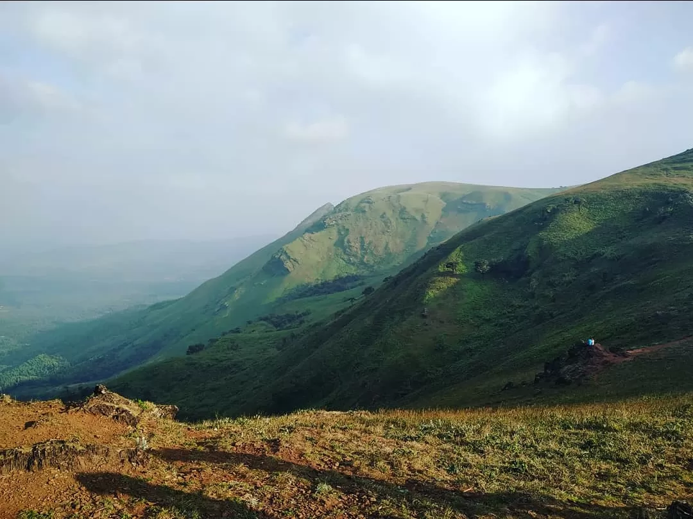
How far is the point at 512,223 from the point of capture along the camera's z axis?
253 feet

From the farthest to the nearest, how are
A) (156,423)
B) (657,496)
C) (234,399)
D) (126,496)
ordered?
(234,399), (156,423), (657,496), (126,496)

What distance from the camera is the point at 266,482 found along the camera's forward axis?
10055 mm

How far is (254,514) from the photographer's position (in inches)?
336

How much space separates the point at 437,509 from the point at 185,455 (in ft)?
23.2

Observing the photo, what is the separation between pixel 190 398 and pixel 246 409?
19848 mm

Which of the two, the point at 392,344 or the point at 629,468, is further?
the point at 392,344

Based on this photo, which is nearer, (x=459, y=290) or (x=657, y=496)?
(x=657, y=496)

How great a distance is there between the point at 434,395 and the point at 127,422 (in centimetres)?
2706

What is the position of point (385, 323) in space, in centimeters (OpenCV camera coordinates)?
(608, 988, 6044)

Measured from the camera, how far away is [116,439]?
11.3m

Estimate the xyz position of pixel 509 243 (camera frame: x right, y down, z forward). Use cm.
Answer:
(2934, -288, 7050)

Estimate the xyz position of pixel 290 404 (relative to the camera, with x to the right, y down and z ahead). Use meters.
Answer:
(-7.71, 19.91, 53.88)

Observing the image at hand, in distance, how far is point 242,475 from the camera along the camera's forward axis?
1031cm

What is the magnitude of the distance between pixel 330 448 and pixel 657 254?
1944 inches

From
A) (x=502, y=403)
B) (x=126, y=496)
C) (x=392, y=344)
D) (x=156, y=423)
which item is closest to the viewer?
(x=126, y=496)

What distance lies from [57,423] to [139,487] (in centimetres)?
406

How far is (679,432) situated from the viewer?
46.2 feet

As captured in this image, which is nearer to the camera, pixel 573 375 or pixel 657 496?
pixel 657 496

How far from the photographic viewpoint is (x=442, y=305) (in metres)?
58.3

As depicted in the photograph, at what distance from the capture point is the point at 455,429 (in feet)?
52.0

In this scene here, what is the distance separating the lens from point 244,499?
9.01 metres

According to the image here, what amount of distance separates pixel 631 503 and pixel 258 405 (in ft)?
170
